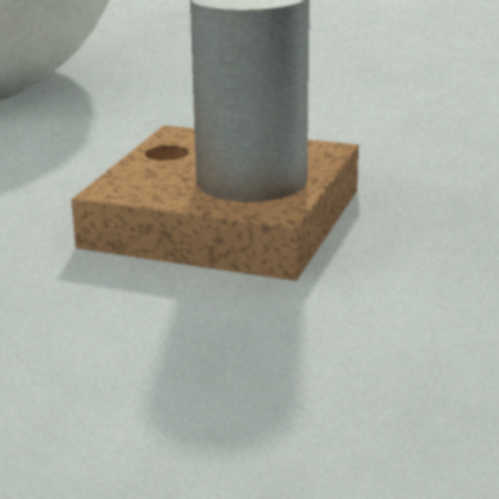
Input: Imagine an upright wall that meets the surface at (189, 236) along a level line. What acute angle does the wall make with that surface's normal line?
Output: roughly 90 deg
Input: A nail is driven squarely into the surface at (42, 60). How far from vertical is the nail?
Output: roughly 49 deg
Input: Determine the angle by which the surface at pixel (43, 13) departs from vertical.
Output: roughly 22 deg
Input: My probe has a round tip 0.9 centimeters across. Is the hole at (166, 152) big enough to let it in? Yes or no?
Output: yes
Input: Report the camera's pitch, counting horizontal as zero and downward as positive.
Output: roughly 26 deg
